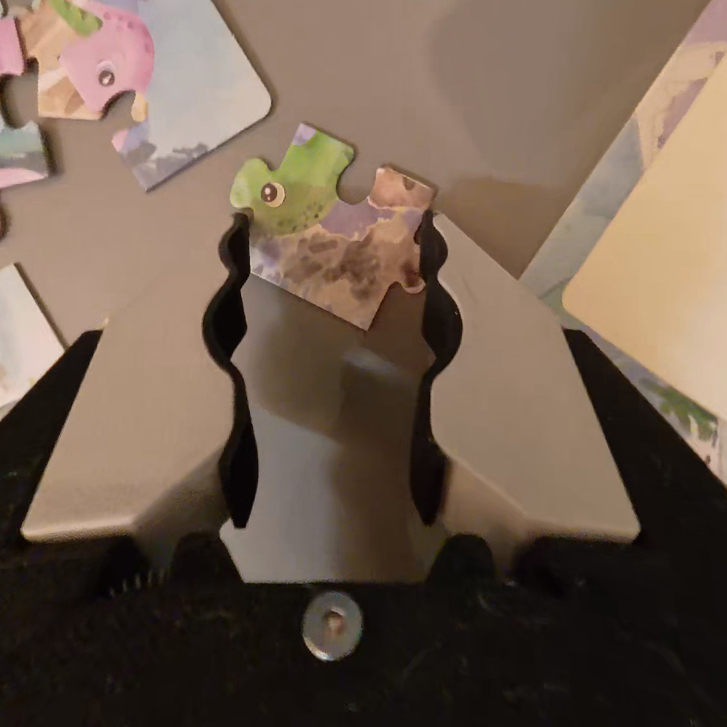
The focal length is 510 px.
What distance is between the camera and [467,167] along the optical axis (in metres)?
0.147

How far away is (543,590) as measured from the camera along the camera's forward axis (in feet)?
0.231

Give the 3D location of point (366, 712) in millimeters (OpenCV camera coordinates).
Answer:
(0, 29, 51)

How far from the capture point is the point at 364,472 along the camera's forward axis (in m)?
0.163

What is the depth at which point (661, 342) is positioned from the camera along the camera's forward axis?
161 mm

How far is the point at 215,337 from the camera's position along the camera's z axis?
93 mm

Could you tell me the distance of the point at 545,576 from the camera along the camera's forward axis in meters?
0.069

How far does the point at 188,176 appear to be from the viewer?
14.2cm

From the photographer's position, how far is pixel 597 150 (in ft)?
0.488

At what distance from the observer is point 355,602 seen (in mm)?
57

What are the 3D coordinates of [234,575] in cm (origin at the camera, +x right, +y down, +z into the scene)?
(-1.5, 2.3, 6.3)
